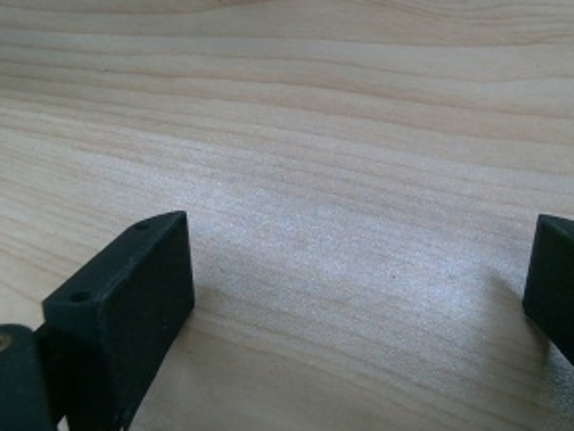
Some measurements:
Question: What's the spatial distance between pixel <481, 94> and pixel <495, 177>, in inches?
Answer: 1.6 in

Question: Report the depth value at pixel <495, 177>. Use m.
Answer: 0.148 m

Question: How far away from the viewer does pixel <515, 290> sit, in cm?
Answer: 12.7 cm

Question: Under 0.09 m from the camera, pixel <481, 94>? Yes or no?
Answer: no

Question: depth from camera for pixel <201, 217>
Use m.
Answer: 0.153 m

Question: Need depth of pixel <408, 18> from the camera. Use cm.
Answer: 19.3 cm

